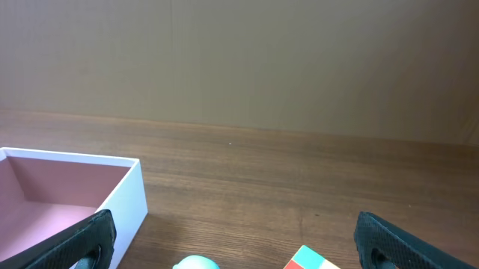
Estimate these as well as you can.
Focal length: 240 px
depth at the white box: 34.5 centimeters.
